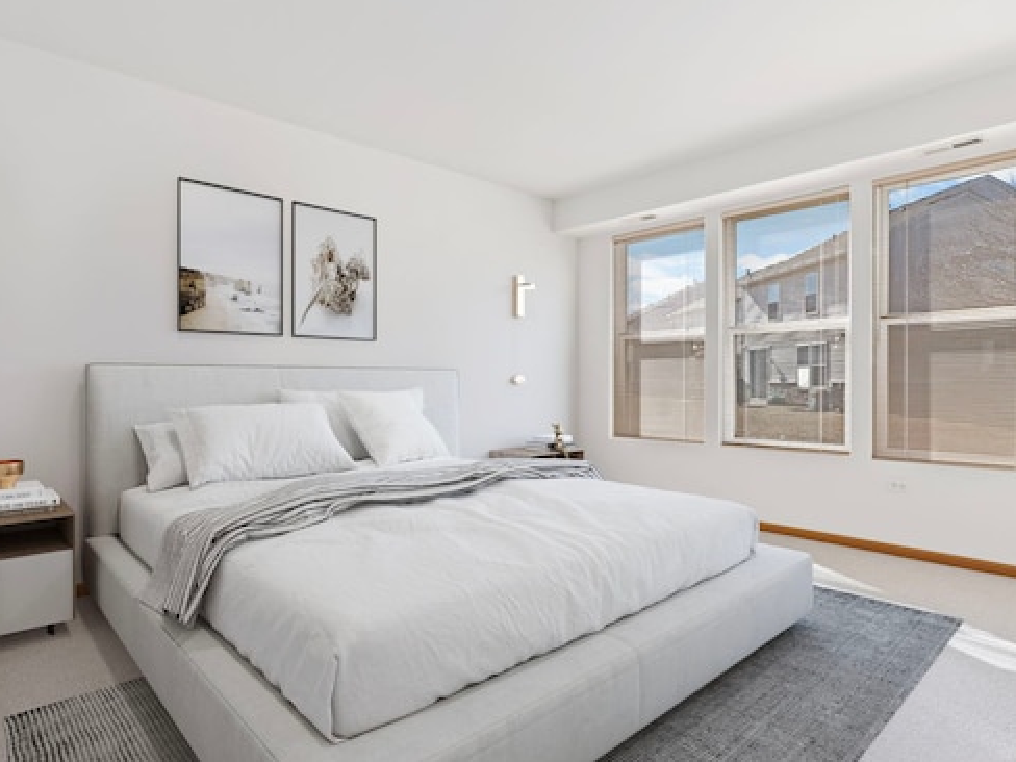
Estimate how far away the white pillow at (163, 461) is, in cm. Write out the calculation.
Edge pixels: (155, 422), (169, 489)
Physical size: about 33.7 cm
Size in pixels = sqrt((169 - 155)^2 + (489 - 422)^2) = 68 px
Focal length: about 620 px
Distance from the camera = focal length * physical size / size in pixels = 620 * 33.7 / 68 = 307.3 cm
